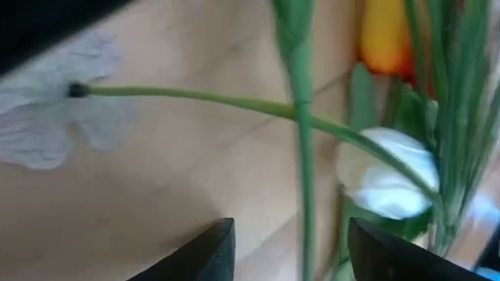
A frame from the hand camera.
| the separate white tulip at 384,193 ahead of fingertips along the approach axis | 6 millimetres |
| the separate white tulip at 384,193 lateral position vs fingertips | Right 32 millimetres |
